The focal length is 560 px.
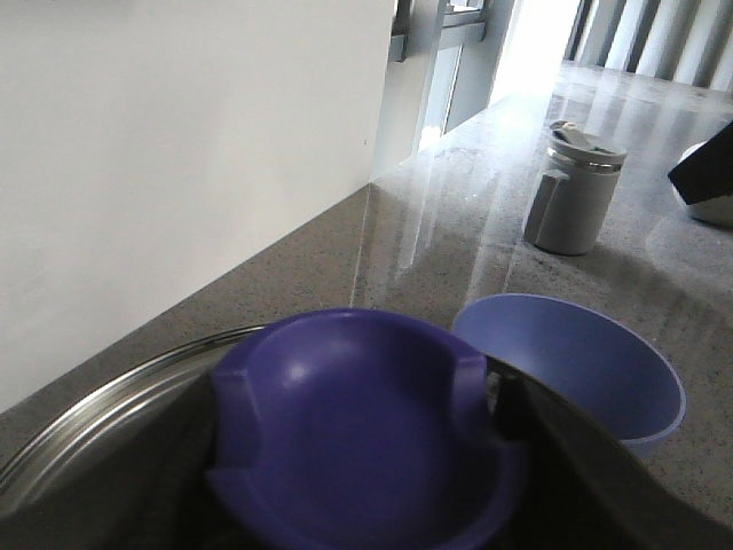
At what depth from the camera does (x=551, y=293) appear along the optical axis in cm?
58.4

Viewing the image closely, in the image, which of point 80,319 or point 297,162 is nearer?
point 80,319

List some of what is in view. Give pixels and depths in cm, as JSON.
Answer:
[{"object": "grey lidded mug", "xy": [577, 190], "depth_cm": 63.1}, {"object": "blue bowl", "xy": [584, 354], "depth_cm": 43.8}, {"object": "purple lid knob", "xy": [367, 414], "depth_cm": 10.7}]

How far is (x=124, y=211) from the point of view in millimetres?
383

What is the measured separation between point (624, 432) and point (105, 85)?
401 mm

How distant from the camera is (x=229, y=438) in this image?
0.097 metres

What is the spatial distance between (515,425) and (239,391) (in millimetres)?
51

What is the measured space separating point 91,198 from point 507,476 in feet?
1.098

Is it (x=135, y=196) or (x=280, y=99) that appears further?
(x=280, y=99)

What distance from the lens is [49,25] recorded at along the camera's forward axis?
29.8 centimetres

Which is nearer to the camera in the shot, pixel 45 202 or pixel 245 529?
pixel 245 529

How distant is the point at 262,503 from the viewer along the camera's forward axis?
0.084 meters

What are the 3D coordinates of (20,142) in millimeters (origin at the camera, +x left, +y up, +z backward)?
(184, 58, -302)

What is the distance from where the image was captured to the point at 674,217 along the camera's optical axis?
831 mm

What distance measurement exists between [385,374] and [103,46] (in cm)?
30.4

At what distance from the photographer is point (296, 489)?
0.305 ft

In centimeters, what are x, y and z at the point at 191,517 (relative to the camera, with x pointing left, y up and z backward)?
(2.9, -4.3, -9.3)

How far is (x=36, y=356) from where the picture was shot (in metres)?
0.355
